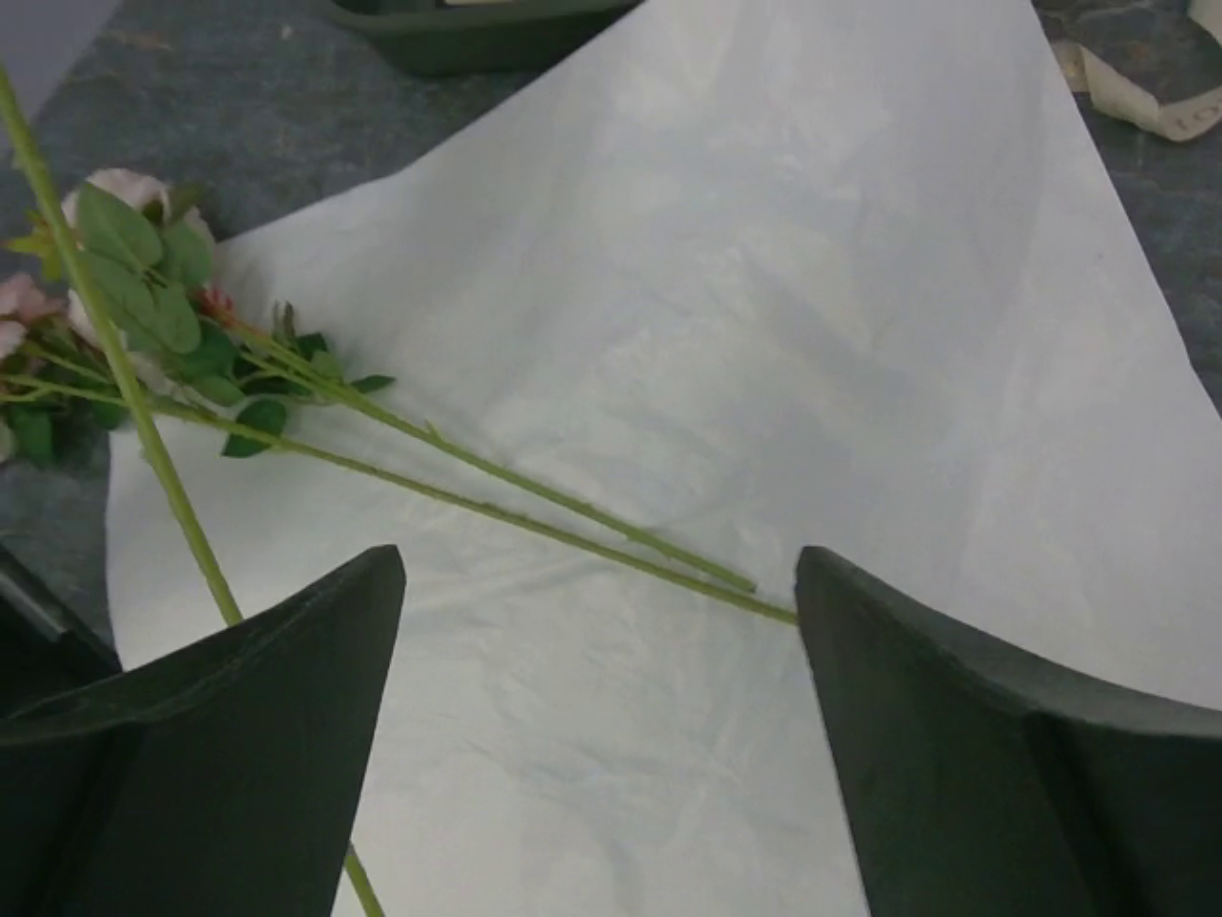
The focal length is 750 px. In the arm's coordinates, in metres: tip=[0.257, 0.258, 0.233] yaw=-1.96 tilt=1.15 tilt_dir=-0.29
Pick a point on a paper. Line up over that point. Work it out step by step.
Paper: at (722, 281)
Spot straight below the gripper: (698, 625)
Offset right in the image ≈ 0.020 m
Offset up in the image ≈ 0.176 m
Image right, in the arm's axes = (cos(yaw), sin(yaw)) = (cos(-1.96), sin(-1.96)) = (-0.379, -0.925)
Image up, in the arm's axes = (-sin(yaw), cos(yaw)) = (0.925, -0.379)
Move = offset right × image right + offset up × image up = 0.020 × (-0.379, -0.925) + 0.176 × (0.925, -0.379) = (0.155, -0.085) m
Goal = tip + move = (0.257, 0.258) + (0.155, -0.085) = (0.412, 0.173) m
Distance to move = √(0.155² + (-0.085)²) = 0.177 m
Lined up before the move (within 0.02 m)? 0.177 ≥ 0.02, so no
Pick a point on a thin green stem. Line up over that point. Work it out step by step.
Thin green stem: at (294, 371)
Spot straight below the gripper: (698, 625)
Offset right in the image ≈ -0.214 m
Offset up in the image ≈ 0.140 m
Image right, in the arm's axes = (cos(yaw), sin(yaw)) = (cos(-1.96), sin(-1.96)) = (-0.379, -0.925)
Image up, in the arm's axes = (-sin(yaw), cos(yaw)) = (0.925, -0.379)
Move = offset right × image right + offset up × image up = -0.214 × (-0.379, -0.925) + 0.140 × (0.925, -0.379) = (0.211, 0.145) m
Goal = tip + move = (0.257, 0.258) + (0.211, 0.145) = (0.468, 0.403) m
Distance to move = √(0.211² + 0.145²) = 0.256 m
Lined up before the move (within 0.02 m)? 0.256 ≥ 0.02, so no
